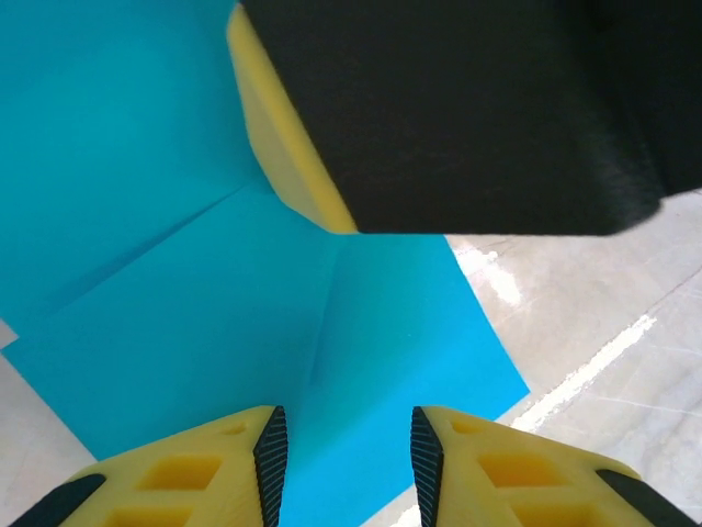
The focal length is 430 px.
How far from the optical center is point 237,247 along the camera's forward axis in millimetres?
100

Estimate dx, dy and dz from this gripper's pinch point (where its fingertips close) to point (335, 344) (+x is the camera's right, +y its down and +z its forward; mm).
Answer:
(-3, -15, 18)

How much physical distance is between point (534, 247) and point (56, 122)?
0.12 m

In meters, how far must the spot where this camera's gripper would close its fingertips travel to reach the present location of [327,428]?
0.02

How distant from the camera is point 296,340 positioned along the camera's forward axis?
4.25 inches

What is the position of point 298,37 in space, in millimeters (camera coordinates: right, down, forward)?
(-6, -28, 53)

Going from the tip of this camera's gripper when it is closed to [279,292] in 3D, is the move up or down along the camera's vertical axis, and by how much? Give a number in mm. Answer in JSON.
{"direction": "up", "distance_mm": 28}

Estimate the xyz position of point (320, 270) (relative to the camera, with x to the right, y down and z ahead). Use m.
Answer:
(-0.006, 0.001, 0.107)

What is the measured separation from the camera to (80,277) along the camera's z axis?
0.09 meters

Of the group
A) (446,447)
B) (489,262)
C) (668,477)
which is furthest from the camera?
(668,477)

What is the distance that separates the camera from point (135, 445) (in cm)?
10.2

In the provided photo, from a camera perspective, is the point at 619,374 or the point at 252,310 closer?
the point at 252,310

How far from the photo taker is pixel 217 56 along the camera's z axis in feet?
0.30

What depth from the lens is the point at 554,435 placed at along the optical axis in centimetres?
13.6

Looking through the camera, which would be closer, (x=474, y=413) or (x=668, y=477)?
(x=474, y=413)

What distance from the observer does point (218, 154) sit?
0.315 feet

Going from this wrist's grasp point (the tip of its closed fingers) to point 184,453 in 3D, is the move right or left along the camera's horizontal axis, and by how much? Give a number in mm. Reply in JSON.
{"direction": "left", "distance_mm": 26}

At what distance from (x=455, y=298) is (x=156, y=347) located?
0.08m

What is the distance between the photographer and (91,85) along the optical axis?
8.7 centimetres

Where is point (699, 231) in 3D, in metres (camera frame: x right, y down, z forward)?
(0.115, -0.011, 0.138)

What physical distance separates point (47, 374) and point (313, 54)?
90 mm

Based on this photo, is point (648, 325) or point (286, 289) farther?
point (648, 325)

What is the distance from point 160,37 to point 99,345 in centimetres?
6.8

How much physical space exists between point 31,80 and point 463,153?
8.7 centimetres

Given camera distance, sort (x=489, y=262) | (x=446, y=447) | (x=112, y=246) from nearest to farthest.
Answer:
1. (x=446, y=447)
2. (x=112, y=246)
3. (x=489, y=262)

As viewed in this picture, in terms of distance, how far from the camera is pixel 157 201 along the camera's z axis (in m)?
0.09
